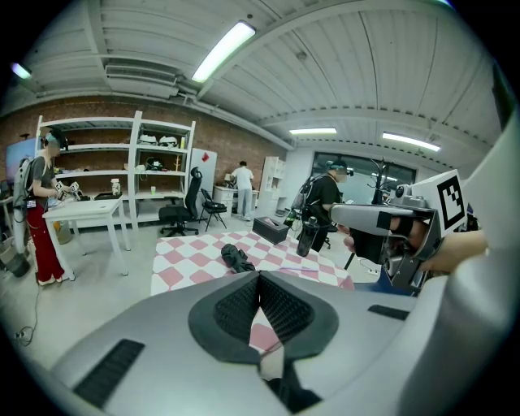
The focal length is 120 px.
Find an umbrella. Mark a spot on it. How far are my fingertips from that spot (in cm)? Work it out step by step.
Where the fingertips would meet: at (269, 265), depth ≈ 11.0 cm
Umbrella: at (237, 258), depth ≈ 48.5 cm
Ahead = object depth - fingertip depth = 48.5 - 11.0 = 37.5 cm
Right of the fingertips ≈ -10.3 cm
Down from the fingertips ≈ 15.2 cm
Total distance = √(ahead² + right² + down²) = √(37.5² + (-10.3)² + 15.2²) = 41.8 cm
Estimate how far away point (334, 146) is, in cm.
375.2
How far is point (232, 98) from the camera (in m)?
2.301
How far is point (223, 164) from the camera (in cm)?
329.2
